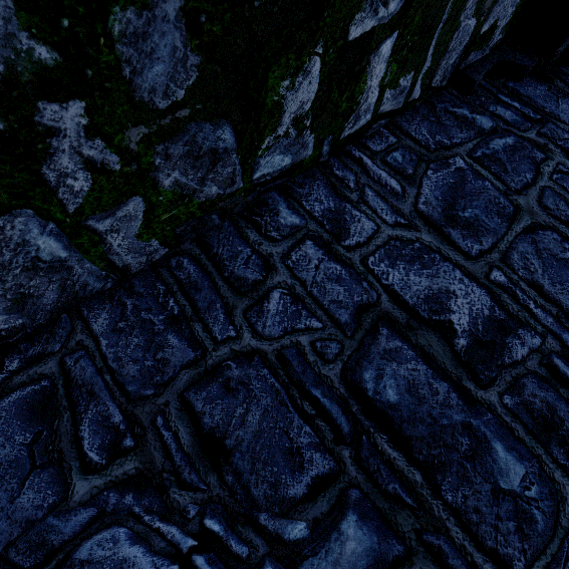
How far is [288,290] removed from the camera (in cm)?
213

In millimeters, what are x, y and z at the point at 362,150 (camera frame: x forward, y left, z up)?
(2696, -654, 1131)

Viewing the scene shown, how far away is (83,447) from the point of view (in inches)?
66.9

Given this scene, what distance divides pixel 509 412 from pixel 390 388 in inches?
26.4

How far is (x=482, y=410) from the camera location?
6.11 ft

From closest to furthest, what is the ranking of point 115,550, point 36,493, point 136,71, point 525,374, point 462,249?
1. point 136,71
2. point 115,550
3. point 36,493
4. point 525,374
5. point 462,249

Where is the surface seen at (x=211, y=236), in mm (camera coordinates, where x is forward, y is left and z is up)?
(2283, 527, 346)

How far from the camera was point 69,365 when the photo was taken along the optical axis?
1.87m

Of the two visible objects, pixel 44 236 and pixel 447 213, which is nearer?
pixel 44 236

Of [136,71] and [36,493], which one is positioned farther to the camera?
[36,493]

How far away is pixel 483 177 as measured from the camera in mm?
2616

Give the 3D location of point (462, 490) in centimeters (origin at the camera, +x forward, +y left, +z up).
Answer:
(169, -92, -106)

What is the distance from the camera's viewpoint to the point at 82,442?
5.61ft

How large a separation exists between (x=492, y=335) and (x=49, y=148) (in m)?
2.53

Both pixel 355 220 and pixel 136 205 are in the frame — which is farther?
pixel 355 220

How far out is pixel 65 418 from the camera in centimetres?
175

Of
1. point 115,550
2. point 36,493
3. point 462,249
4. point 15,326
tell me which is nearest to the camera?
point 115,550

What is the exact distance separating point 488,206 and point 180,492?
2.80m

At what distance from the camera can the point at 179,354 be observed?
192 centimetres

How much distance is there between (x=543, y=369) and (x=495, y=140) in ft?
6.41

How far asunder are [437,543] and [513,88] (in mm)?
3783

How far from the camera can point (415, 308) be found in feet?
6.93

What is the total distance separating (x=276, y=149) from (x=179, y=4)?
103cm
